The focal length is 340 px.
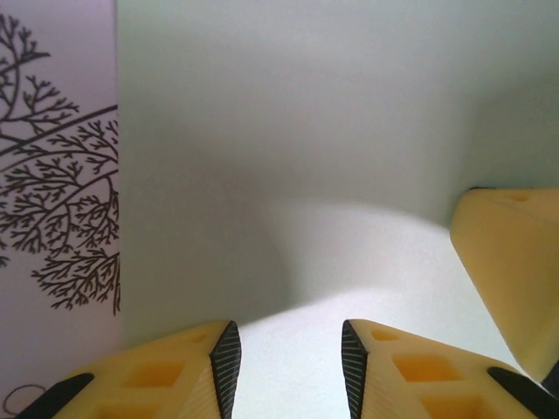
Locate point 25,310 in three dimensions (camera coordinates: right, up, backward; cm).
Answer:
(-5.1, -2.0, -6.6)

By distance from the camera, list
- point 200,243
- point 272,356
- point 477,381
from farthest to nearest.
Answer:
point 272,356, point 200,243, point 477,381

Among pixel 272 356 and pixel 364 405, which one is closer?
pixel 364 405

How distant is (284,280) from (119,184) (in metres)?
0.05

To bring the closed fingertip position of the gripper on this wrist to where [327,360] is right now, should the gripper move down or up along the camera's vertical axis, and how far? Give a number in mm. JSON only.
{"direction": "down", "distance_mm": 18}

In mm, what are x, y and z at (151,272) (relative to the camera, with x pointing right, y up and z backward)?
(-30, -14, -78)

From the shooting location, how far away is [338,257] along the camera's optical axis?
0.353ft

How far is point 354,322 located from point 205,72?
69 mm

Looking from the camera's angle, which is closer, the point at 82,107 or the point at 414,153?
the point at 82,107

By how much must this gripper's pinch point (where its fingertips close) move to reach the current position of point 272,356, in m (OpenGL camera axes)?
(-0.005, -0.010, -0.010)

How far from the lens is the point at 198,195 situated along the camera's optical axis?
0.259 ft

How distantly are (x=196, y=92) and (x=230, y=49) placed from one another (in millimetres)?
12

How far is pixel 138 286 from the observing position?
0.252ft

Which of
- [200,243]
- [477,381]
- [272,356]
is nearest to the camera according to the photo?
[477,381]

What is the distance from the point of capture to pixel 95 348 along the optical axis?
0.07 meters

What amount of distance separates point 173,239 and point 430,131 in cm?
8.7

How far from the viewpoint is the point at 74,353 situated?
0.07 meters

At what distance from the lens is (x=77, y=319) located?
7.2 cm

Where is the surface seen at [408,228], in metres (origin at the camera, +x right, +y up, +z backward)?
(0.043, -0.006, -0.117)

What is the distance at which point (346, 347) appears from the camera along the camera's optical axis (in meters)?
0.09

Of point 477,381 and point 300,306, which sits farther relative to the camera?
point 300,306

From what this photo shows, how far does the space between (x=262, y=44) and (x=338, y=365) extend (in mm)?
107

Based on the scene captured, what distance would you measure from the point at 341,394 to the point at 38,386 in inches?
3.88

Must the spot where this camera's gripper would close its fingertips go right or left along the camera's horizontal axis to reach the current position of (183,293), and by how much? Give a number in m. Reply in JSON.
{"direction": "left", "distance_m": 0.026}

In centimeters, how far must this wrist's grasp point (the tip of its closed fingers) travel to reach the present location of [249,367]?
1.8

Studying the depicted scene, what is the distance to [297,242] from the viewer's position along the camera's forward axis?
9.8 cm

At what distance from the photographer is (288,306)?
0.10 metres
